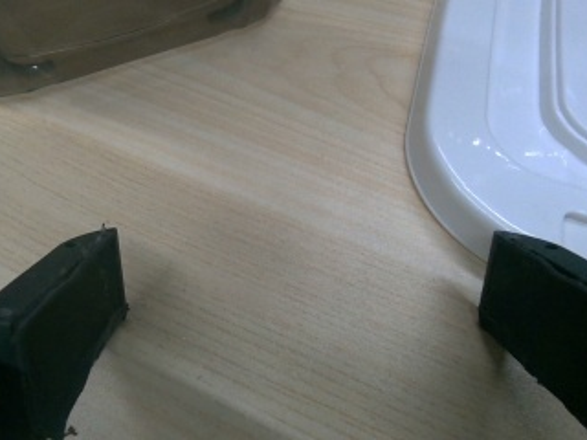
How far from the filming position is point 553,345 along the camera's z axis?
0.231 ft

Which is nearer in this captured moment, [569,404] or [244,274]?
[569,404]

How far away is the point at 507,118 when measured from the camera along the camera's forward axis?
4.70 inches

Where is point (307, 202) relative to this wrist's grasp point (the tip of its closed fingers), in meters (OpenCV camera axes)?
(0.003, -0.011, 0.002)

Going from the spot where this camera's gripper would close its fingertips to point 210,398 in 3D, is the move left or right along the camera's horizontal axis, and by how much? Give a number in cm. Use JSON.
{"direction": "left", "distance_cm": 2.0}

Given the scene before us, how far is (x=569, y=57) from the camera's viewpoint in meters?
0.131

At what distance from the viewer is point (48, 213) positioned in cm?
10.8

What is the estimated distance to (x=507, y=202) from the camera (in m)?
0.104

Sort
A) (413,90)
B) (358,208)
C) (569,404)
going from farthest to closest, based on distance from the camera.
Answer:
(413,90) → (358,208) → (569,404)

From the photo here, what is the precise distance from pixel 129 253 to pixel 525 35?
0.145 meters

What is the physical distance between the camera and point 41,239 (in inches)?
4.10

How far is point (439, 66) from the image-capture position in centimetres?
12.5

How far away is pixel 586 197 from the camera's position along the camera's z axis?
10.6cm

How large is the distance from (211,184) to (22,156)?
0.060 m

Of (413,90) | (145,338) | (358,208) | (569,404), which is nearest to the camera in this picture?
(569,404)

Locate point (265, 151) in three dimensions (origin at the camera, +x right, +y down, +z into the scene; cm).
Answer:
(-0.9, -2.1, 12.2)

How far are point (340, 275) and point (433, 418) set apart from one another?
1.50 inches

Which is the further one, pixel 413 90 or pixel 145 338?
pixel 413 90

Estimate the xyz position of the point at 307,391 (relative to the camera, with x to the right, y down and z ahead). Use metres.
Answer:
(0.003, 0.039, 0.091)

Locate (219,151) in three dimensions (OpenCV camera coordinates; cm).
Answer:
(-2.3, -2.1, 12.1)

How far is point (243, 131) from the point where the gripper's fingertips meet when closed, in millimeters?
41

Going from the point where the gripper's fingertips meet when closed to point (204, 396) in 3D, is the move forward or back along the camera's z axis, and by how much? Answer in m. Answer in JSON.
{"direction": "back", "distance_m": 0.024}

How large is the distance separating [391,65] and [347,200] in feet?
0.194

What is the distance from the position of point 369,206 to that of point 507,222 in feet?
0.112

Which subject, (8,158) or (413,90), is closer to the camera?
(8,158)

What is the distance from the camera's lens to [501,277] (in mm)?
81
